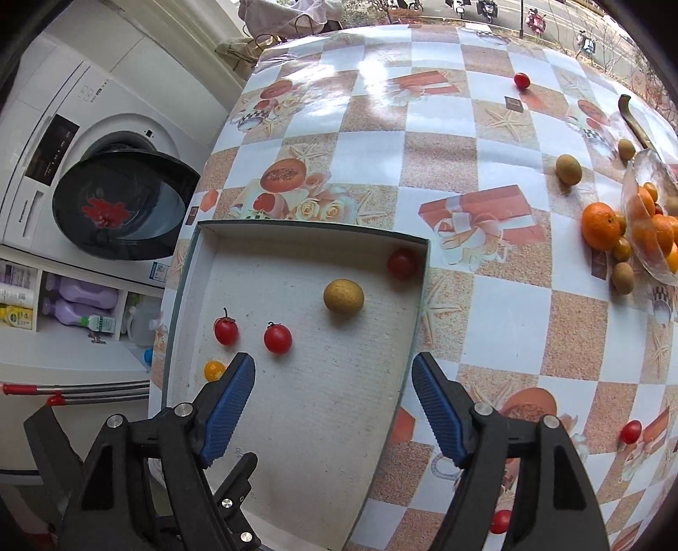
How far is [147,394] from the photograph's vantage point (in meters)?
0.492

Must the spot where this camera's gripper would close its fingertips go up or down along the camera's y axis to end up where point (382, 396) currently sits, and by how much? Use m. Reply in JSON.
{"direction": "down", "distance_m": 0.040}

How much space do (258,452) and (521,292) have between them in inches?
9.89

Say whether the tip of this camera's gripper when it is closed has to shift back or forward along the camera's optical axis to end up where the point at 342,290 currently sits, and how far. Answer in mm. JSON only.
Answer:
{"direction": "forward", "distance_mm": 41}

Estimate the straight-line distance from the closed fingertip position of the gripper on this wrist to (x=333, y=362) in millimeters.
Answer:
61

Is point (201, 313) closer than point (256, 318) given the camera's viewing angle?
No

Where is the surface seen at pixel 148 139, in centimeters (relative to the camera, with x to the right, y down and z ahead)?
(-63.8, -52.3, 62.3)

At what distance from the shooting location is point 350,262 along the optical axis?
197 mm

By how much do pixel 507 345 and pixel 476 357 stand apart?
0.083ft

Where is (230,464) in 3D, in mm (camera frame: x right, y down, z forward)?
(-101, 173, 201)

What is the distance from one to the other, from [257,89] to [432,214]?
333 millimetres

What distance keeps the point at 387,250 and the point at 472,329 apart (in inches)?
3.23

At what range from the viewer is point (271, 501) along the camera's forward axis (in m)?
0.181

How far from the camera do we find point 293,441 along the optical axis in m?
0.186

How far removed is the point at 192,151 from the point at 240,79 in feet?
1.118

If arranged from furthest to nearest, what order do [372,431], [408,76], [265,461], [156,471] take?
[156,471] → [408,76] → [265,461] → [372,431]

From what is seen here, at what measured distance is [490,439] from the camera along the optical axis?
0.183ft

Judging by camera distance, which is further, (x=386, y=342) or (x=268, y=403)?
(x=268, y=403)

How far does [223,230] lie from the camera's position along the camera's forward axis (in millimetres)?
228

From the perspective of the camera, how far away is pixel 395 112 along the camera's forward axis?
210 mm

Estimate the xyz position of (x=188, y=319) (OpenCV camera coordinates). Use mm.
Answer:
(-144, 30, 231)

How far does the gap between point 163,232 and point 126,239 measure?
0.140 meters

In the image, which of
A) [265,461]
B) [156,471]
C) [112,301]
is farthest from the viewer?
[112,301]

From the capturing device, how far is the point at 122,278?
2.290ft

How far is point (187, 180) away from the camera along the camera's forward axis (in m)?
0.470

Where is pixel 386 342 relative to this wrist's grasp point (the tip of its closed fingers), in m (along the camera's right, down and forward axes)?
(0.037, 0.001, 0.049)

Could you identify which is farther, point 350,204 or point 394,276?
point 350,204
